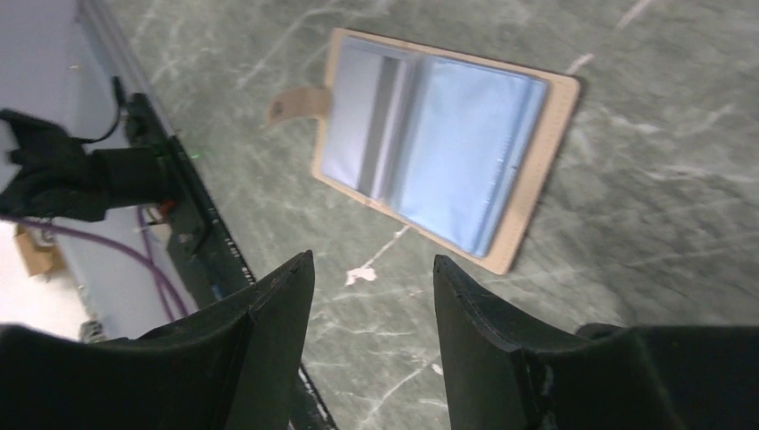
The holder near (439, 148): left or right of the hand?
Right
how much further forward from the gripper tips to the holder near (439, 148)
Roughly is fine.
Approx. 87 mm
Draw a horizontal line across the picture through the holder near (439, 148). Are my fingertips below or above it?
Below
